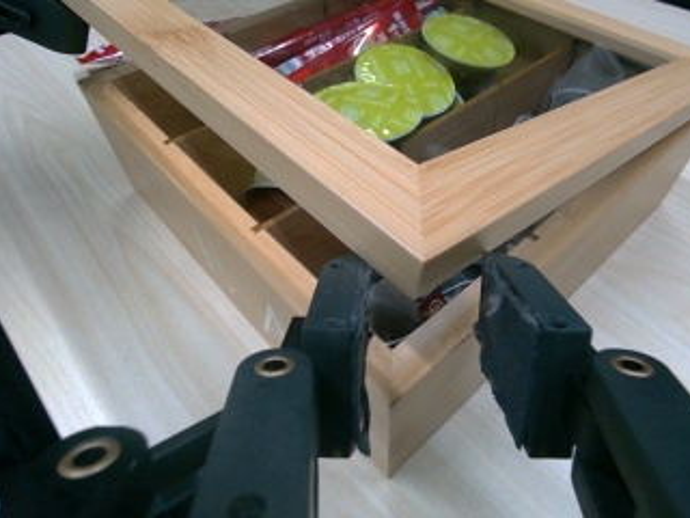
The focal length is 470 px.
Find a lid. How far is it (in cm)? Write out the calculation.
Pixel: (468, 39)
Opposite edges: (423, 26), (511, 56)
Apparent size = sqrt((511 - 423)**2 + (56 - 26)**2) = 93 px
Real size ~ 5.1 cm
Distance = focal length * real size / apparent size = 470 * 5.1 / 93 = 25.8 cm
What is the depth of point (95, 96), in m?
0.23
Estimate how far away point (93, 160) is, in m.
0.31
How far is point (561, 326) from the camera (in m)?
0.07
